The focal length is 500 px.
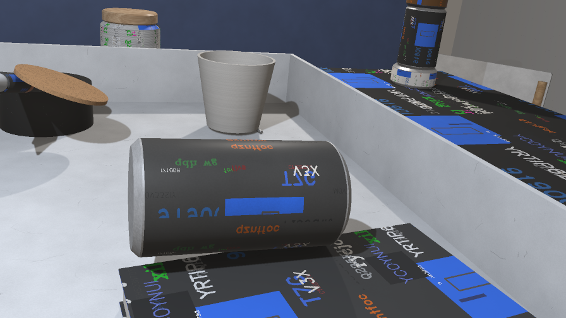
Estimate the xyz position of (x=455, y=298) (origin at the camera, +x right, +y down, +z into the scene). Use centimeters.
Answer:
(9.6, 7.8, 27.9)

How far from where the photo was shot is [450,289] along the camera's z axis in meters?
0.287

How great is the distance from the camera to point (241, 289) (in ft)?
0.882

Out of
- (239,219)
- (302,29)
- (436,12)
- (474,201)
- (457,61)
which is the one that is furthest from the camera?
(457,61)

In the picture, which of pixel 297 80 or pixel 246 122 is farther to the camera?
pixel 297 80

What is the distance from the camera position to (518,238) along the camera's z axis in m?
0.320

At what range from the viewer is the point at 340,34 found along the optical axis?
1132 millimetres

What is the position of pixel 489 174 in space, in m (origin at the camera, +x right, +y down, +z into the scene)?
(0.142, 0.011, 0.343)

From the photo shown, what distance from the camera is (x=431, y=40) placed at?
0.915 meters

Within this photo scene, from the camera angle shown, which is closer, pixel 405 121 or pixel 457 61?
pixel 405 121

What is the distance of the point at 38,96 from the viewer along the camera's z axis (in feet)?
1.652

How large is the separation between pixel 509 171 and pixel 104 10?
55.4cm

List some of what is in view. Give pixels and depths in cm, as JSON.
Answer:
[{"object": "can", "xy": [421, 38], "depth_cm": 91.3}, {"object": "coaster", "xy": [60, 84], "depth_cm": 46.9}]

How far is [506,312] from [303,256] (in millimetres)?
117

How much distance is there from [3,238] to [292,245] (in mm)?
198

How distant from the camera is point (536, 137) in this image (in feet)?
2.294

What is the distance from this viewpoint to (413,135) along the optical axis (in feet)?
1.405

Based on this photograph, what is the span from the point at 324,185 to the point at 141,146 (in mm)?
102
